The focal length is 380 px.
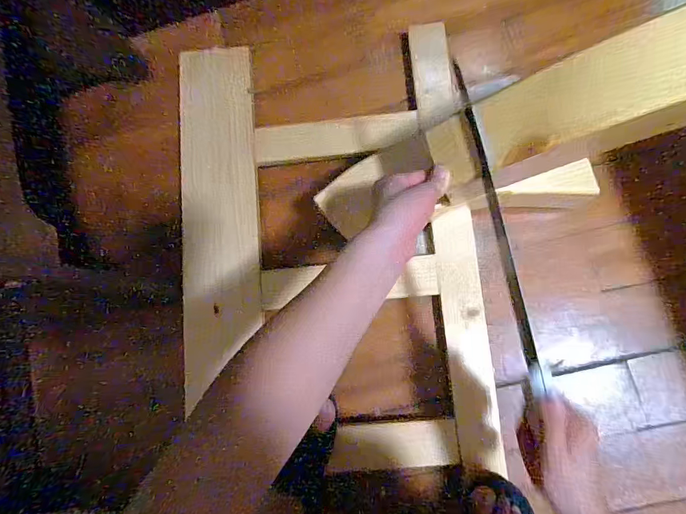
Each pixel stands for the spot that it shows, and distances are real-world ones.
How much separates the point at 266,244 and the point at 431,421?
344 mm

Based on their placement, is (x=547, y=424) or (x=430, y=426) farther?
(x=430, y=426)

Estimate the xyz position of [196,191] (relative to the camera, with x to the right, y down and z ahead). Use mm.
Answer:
(-220, -98, 566)

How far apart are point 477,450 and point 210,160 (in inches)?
21.98

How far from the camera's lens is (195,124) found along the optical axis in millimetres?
585

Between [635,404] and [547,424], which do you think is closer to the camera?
[547,424]

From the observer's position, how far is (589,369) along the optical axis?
52.3 cm

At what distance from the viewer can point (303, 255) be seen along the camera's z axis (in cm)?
55.7

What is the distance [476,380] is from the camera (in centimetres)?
51.3

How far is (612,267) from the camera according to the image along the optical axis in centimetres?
52.2

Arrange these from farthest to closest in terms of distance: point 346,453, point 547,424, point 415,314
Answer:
point 415,314, point 346,453, point 547,424

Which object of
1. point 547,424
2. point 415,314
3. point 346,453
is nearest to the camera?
point 547,424

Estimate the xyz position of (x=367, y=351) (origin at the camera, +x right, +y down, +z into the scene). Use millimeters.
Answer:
(36, 136, 543)

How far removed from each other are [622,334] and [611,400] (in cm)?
8.9

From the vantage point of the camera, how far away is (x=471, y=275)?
0.529m

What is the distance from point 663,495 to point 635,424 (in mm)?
92

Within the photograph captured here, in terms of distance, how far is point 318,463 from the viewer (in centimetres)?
47.7

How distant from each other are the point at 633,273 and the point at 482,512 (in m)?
0.372

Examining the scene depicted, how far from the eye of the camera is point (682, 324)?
0.500 meters

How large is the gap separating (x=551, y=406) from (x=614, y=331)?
265 millimetres

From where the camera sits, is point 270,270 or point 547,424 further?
point 270,270

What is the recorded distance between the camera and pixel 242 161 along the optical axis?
0.580 meters

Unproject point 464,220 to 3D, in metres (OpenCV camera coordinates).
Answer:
(0.172, -0.051, 0.534)
